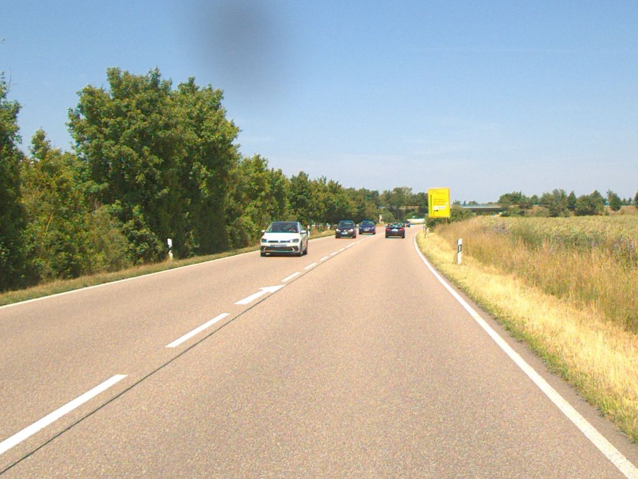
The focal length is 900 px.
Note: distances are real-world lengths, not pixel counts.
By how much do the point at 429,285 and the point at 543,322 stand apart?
28.7 feet

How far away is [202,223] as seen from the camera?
40.9 metres

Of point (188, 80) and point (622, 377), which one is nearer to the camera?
point (622, 377)

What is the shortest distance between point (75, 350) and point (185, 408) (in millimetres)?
3746

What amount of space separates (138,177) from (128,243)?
2.27 meters

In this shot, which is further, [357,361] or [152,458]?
[357,361]

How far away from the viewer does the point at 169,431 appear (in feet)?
22.0

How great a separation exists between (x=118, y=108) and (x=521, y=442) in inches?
1094

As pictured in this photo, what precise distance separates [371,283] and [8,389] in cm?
1441

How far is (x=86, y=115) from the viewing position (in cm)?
3522

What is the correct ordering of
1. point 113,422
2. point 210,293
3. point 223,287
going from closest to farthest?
point 113,422 < point 210,293 < point 223,287

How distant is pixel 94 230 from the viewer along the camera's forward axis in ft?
98.9

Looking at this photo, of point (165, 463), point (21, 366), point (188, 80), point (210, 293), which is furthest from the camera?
point (188, 80)

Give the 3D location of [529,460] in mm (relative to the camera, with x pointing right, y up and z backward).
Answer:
(1373, -1375, -5784)

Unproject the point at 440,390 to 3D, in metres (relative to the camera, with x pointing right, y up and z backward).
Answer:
(1.11, -1.31, -8.18)

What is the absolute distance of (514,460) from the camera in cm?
580

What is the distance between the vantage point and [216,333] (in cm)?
1236

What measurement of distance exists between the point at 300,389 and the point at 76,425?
217 cm

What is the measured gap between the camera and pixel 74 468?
5.75 metres

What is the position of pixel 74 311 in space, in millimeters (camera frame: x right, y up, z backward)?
(-4037, -1134, -15383)

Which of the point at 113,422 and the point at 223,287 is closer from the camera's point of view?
the point at 113,422

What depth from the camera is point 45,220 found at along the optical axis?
22146 millimetres

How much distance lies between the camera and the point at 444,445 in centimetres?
614
